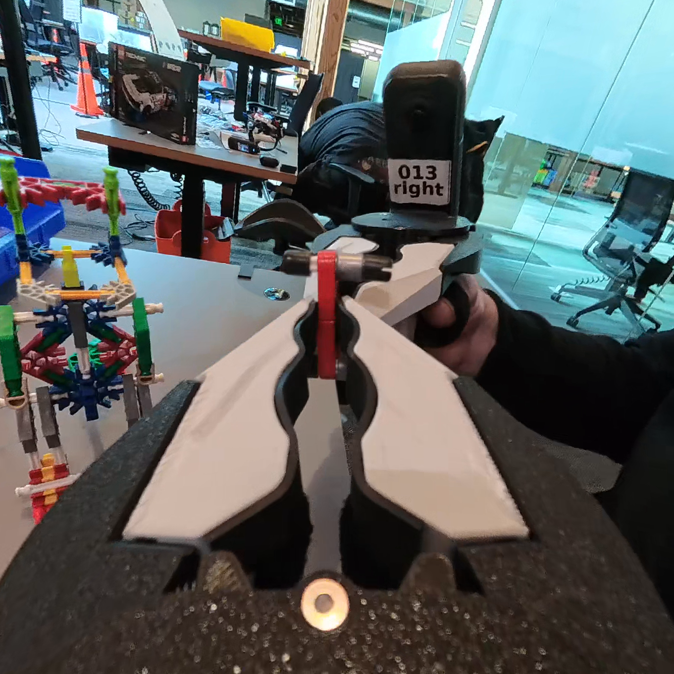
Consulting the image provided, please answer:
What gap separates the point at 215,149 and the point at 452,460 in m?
1.756

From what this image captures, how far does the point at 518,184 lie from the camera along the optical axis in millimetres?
4027

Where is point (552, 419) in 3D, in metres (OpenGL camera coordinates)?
(0.191, -0.075, -0.361)

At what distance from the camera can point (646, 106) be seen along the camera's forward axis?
1898 millimetres

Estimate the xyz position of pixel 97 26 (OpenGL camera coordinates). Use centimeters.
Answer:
(-278.3, 360.2, -478.7)

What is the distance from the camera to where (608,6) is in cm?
221.9

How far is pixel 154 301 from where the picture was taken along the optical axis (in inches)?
18.53

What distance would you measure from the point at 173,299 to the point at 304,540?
1.086 feet

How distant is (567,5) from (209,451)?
138.27 inches

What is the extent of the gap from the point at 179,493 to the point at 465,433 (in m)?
0.054

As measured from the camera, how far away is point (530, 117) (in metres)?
2.808

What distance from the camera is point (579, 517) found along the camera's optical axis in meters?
0.065

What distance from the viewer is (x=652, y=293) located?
272.8 centimetres

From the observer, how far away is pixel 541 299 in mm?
2924

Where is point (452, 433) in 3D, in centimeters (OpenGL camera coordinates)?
(2.3, -1.9, -8.1)

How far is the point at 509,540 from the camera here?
2.45 inches

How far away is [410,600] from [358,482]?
0.085 ft
